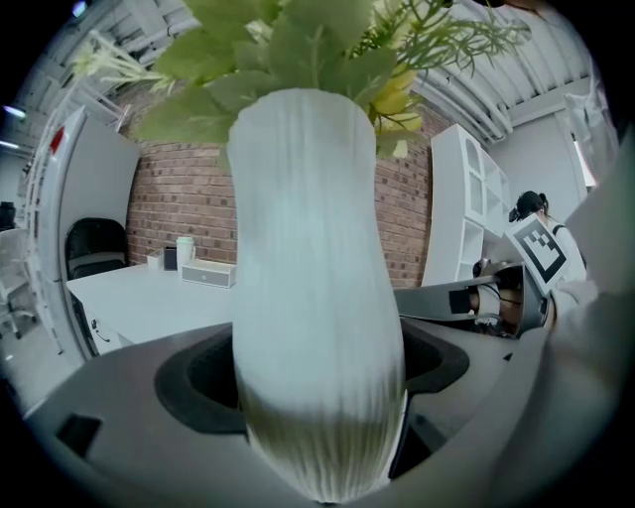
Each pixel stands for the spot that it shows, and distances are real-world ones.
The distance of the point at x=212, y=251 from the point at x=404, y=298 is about 95.8 cm.
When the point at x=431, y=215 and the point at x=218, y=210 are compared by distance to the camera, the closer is the point at x=218, y=210.
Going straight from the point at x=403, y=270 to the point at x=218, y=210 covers 126.3 cm.
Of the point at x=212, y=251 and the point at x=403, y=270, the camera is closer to the point at x=212, y=251.
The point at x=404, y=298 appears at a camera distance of 13.6 cm.
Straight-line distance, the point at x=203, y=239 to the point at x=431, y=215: 158.0 cm.
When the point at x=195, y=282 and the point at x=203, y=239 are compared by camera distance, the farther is the point at x=203, y=239.
